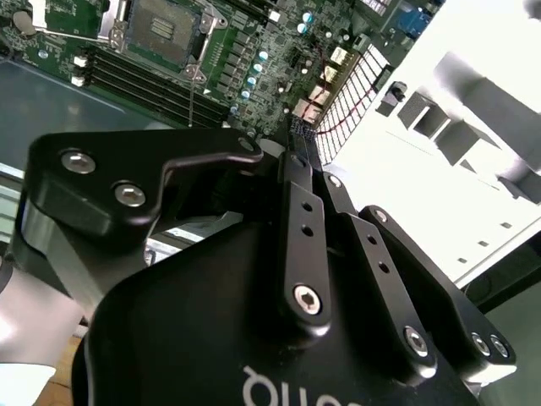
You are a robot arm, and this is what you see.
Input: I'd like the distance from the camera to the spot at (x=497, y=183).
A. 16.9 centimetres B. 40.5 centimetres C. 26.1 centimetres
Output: B
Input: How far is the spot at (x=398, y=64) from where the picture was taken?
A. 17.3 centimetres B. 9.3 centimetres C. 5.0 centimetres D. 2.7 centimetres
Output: A
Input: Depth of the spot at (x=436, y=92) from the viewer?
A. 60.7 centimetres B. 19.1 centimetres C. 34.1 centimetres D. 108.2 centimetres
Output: C
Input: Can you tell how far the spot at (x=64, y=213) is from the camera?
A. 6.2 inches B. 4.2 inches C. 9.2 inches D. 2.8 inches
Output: D
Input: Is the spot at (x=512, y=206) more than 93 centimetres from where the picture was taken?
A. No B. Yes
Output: A
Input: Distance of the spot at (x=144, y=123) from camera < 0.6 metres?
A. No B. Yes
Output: B
